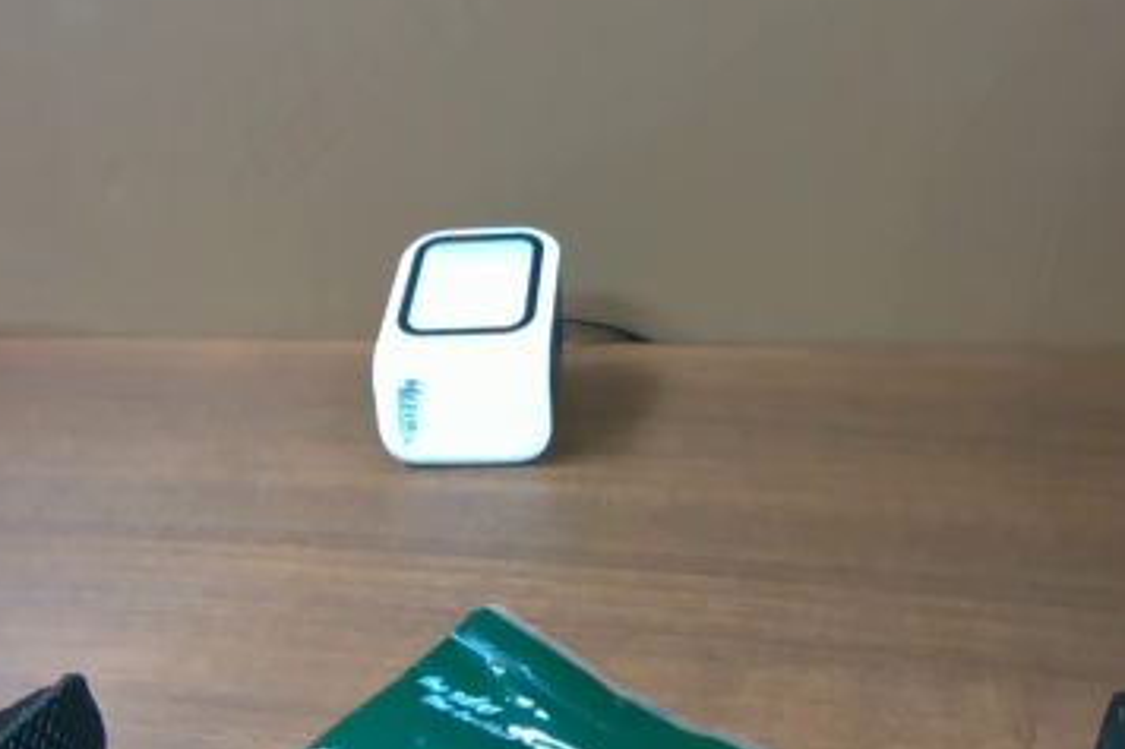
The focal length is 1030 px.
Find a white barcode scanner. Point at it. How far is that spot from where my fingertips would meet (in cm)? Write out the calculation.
Where the fingertips would meet: at (595, 739), depth ≈ 9.5 cm
White barcode scanner: at (469, 320), depth ≈ 52.4 cm
Forward = object depth - fingertip depth = 52.4 - 9.5 = 42.9 cm
Right of the fingertips ≈ -6.5 cm
Down from the fingertips ≈ -5.6 cm
Straight-line distance = √(forward² + right² + down²) = √(42.9² + (-6.5)² + (-5.6)²) = 43.7 cm
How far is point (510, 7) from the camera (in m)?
0.575
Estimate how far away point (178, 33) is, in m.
0.618
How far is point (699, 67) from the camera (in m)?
0.570
